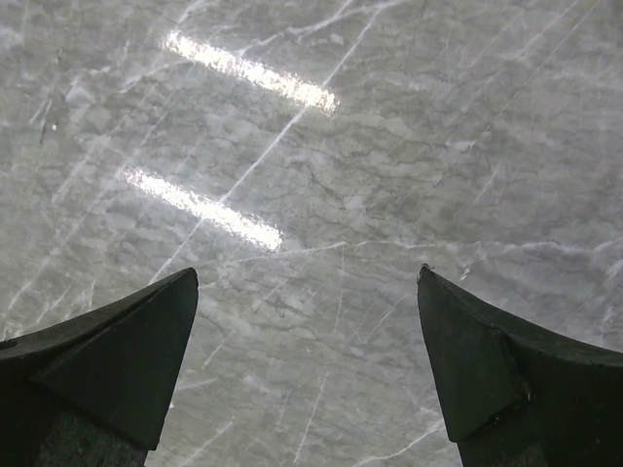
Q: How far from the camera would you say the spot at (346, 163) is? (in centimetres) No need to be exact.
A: 26
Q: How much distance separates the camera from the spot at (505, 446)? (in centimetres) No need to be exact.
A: 8
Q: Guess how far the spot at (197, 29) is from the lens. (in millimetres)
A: 263
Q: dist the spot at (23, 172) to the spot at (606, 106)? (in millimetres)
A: 424
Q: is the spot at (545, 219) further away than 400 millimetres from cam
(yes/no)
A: no
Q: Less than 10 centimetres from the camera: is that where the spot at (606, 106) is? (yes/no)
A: no
